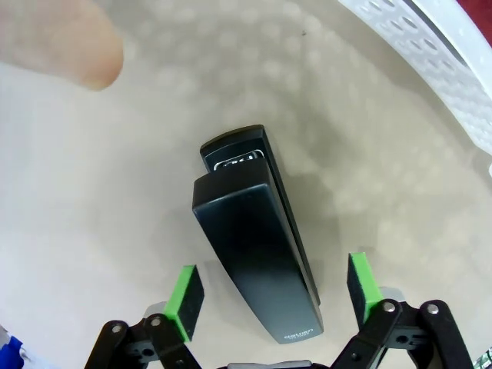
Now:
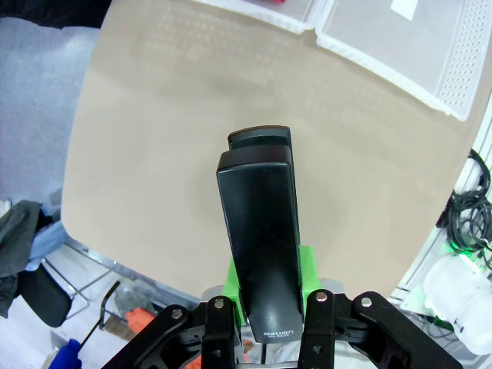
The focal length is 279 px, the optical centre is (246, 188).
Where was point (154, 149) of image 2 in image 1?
[120, 289]
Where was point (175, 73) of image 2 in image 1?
[186, 154]
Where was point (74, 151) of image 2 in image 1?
out of view
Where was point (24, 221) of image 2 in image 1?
out of view
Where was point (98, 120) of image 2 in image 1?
[11, 200]
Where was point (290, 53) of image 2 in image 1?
[448, 176]
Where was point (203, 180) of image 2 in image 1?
[210, 348]
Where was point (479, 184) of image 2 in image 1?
out of view
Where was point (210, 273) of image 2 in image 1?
out of view
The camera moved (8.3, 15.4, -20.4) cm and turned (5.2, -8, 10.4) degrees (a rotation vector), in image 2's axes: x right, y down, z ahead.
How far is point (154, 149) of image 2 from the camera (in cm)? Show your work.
Match in image 1: (120, 289)
Lens distortion: too large to triangulate
Estimated depth ≈ 37.8 cm
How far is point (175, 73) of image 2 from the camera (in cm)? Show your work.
Match in image 1: (186, 154)
Lens distortion: too large to triangulate
Estimated depth ≈ 34.5 cm
